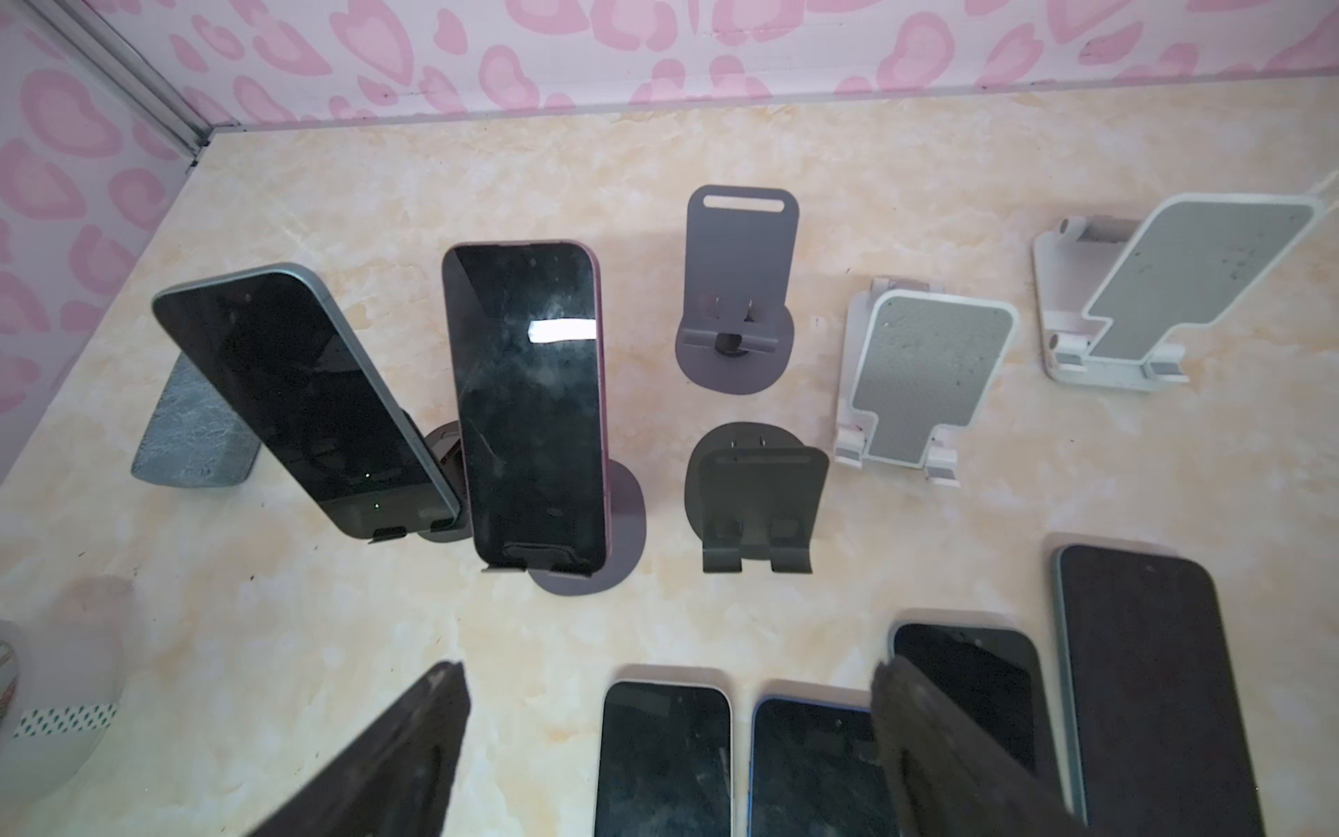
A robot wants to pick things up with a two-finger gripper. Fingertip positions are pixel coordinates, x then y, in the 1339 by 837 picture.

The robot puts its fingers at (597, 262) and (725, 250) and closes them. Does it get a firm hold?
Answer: No

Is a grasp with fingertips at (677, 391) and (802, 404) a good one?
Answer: No

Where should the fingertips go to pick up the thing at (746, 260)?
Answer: [[674, 255], [808, 249]]

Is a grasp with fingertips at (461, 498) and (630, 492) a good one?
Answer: Yes

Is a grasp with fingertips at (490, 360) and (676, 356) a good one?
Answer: No

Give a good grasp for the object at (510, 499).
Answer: [[453, 428], [628, 436]]

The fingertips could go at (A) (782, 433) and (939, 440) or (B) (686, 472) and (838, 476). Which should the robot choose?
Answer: B

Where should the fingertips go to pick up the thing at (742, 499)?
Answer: [[669, 481], [854, 485]]

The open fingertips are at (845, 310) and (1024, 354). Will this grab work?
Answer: Yes

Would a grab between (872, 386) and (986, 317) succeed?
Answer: No

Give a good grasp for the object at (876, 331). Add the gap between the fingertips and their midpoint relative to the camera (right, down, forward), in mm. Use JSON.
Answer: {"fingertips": [[841, 331], [1018, 370]], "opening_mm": 88, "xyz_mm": [138, -34, 248]}

